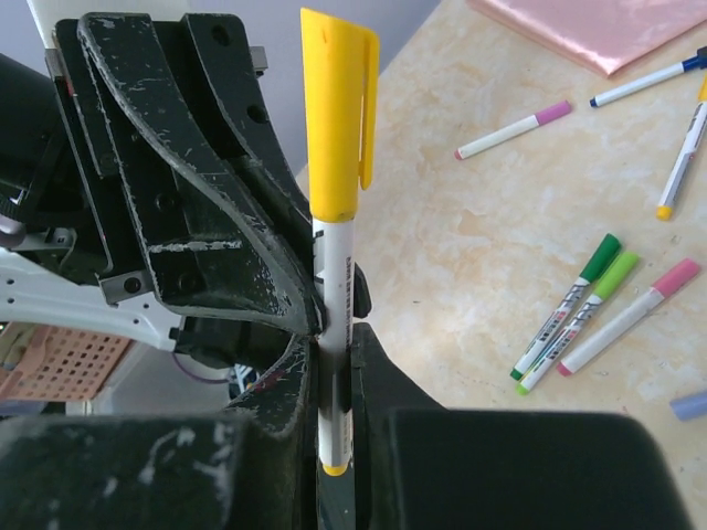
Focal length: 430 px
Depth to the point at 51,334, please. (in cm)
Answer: 77.1 centimeters.
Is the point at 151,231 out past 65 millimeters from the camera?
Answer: Yes.
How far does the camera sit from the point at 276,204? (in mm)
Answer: 132 millimeters.
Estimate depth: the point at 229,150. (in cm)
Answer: 14.7 centimeters.
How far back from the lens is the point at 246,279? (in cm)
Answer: 13.0 centimeters.
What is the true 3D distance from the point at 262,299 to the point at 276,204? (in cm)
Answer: 2.9 centimeters.
